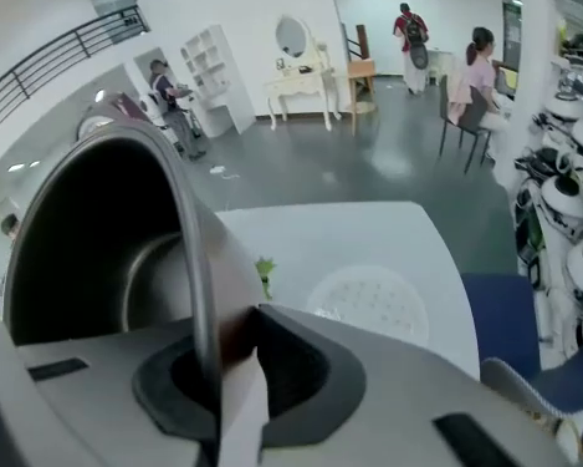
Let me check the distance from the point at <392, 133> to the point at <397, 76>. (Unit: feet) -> 10.6 ft.
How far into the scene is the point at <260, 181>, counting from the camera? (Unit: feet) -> 6.7 ft.
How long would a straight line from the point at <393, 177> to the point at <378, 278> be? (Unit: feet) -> 5.3 ft.
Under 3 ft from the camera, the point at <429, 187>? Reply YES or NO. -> NO.
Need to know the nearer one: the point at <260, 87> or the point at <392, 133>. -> The point at <392, 133>.
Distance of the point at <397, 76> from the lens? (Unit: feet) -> 11.4 ft.
